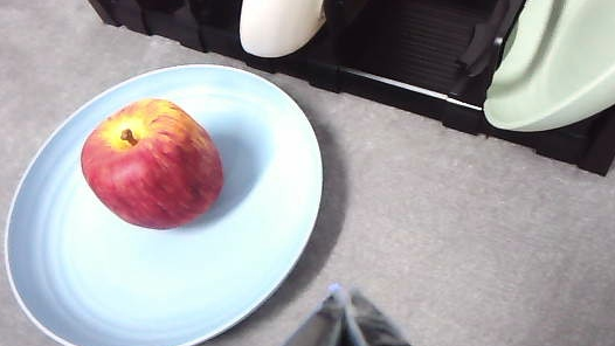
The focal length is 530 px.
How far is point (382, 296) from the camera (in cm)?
29.9
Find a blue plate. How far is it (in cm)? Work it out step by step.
Pixel: (116, 289)
Edges: (44, 331), (283, 93)
Size in pixels = sqrt((283 - 44)^2 + (331 - 93)^2) = 337 px
True size: about 19.8 cm
Distance = focal length * true size / size in pixels = 530 * 19.8 / 337 = 31.1 cm
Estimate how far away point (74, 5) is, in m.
0.459
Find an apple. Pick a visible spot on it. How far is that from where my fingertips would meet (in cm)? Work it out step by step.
Where the fingertips would meet: at (344, 304), depth: about 13.4 cm
Apple: at (150, 160), depth: about 27.7 cm
Forward = object depth - fingertip depth = 27.7 - 13.4 = 14.3 cm
Right of the fingertips: about -10.2 cm
Down from the fingertips: about -4.8 cm
Distance = sqrt(forward^2 + right^2 + down^2) = sqrt(14.3^2 + (-10.2)^2 + (-4.8)^2) = 18.2 cm
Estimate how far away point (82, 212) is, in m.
0.348
